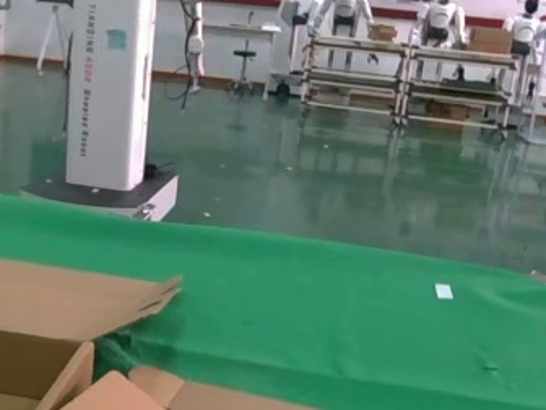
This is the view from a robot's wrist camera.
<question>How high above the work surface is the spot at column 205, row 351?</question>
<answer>0.0 centimetres.</answer>
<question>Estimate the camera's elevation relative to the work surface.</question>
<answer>27.6 centimetres.</answer>
